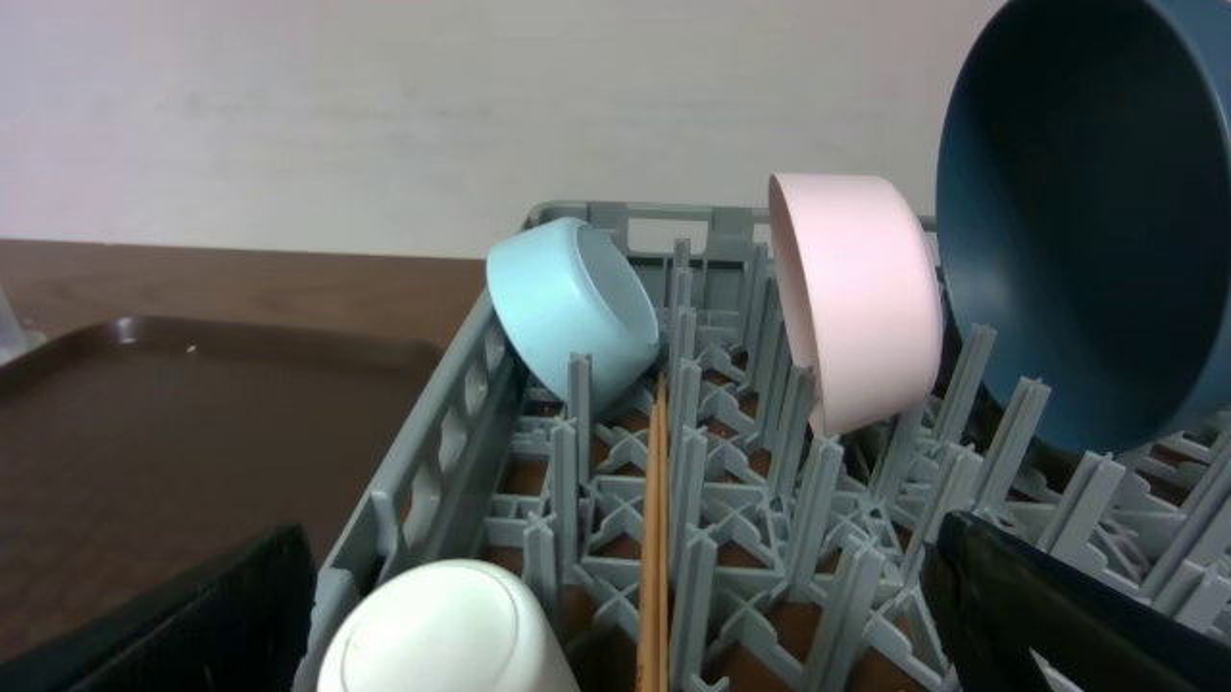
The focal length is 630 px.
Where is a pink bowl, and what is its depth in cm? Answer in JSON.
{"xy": [856, 271], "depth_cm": 22.6}
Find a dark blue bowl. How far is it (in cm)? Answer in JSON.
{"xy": [1083, 175], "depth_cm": 29.9}
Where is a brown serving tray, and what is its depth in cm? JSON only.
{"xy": [199, 431], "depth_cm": 38.6}
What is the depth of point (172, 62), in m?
0.555
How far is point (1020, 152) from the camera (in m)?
0.326
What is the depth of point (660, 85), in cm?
53.5
